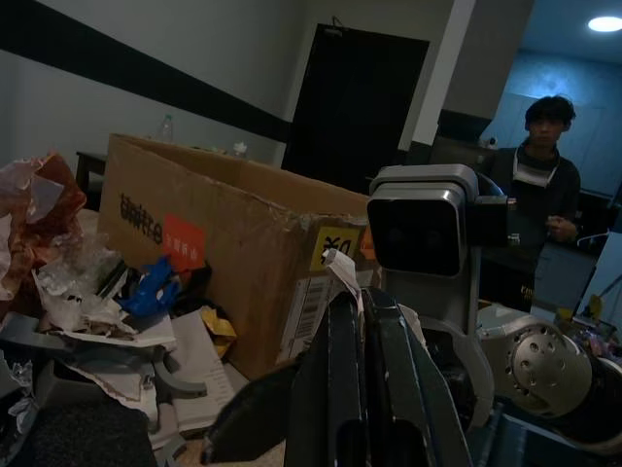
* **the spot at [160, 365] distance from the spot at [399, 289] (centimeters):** 21.6
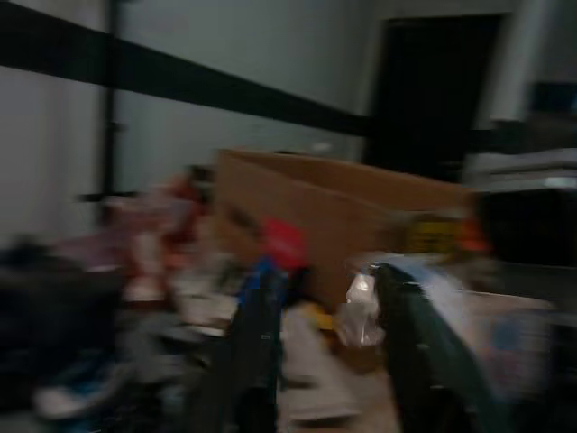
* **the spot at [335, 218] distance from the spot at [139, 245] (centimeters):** 19.2
